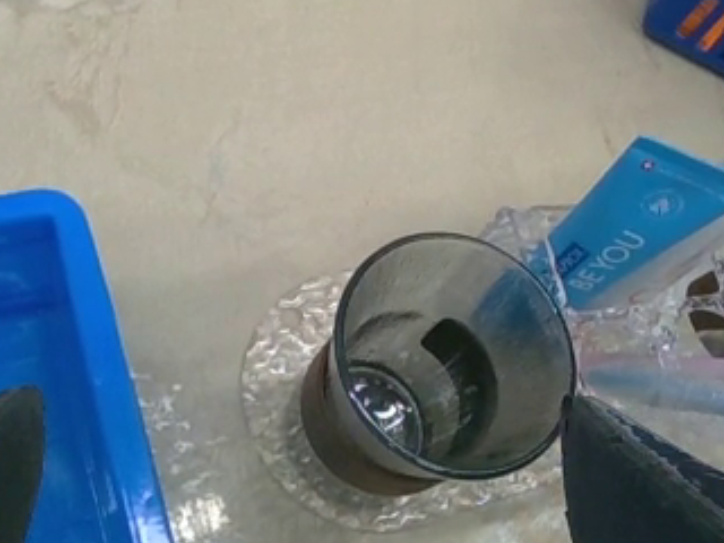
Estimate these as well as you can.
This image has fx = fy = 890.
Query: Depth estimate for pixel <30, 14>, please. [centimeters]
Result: Estimated at 41.3cm.
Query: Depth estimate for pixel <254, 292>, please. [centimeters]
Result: Estimated at 39.2cm.
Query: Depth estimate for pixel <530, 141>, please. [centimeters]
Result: Estimated at 47.3cm.
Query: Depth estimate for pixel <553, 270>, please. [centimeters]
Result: Estimated at 34.1cm.
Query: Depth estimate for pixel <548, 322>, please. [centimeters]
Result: Estimated at 29.8cm.
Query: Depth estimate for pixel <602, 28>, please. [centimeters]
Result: Estimated at 52.4cm.
